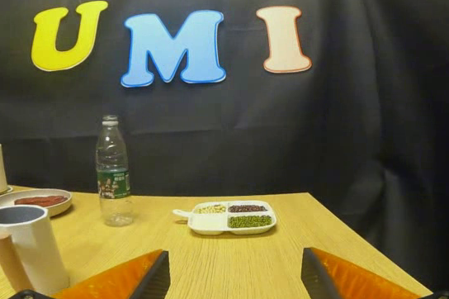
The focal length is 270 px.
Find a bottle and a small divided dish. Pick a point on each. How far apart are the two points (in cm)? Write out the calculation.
Bottle: at (111, 154), depth ≈ 46.8 cm
Small divided dish: at (210, 224), depth ≈ 44.6 cm
Difference in the image plane ≈ 23.5 cm
Depth difference = 46.8 - 44.6 = 2.2 cm
Total distance = √(difference in the image plane² + depth difference²) = √(23.5² + 2.2²) = 23.6 cm
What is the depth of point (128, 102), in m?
0.819
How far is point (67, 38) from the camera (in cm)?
78.2
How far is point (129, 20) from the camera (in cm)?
80.8
